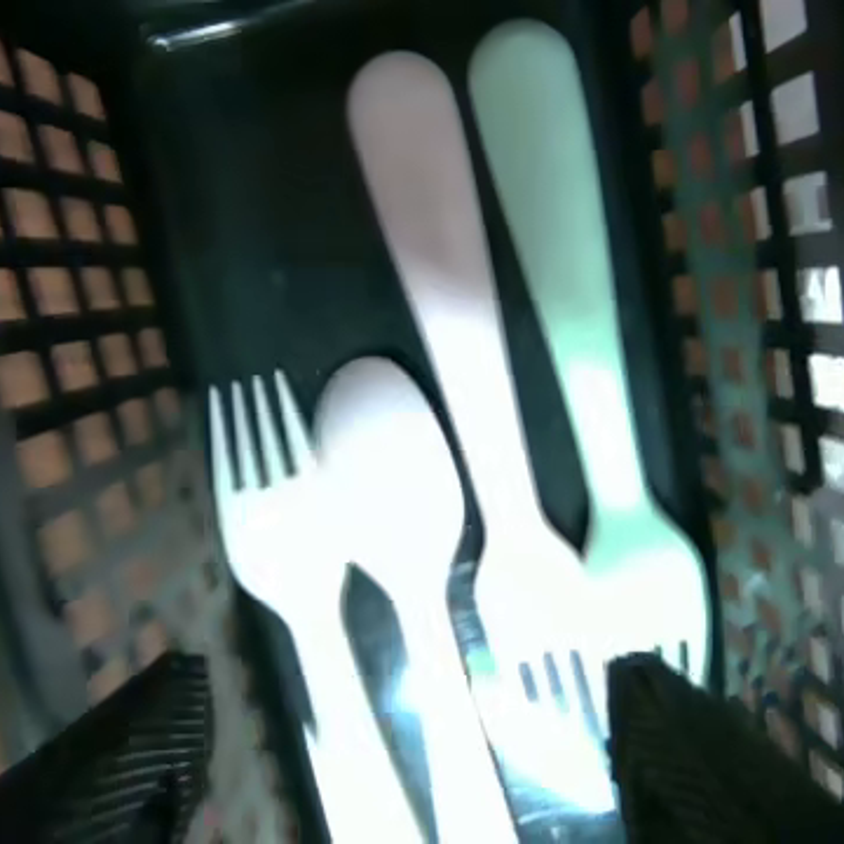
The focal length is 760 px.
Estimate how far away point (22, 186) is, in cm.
11.7
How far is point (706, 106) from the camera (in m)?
0.13
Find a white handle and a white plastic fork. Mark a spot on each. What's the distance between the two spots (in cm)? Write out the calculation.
White handle: at (404, 113), depth ≈ 16.1 cm
White plastic fork: at (280, 538), depth ≈ 17.6 cm
Gap across the image ≈ 9.6 cm
Depth gap = 17.6 − 16.1 = 1.5 cm
Total distance = √(gap across the image² + depth gap²) = √(9.6² + 1.5²) = 9.7 cm
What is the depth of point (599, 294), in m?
0.17
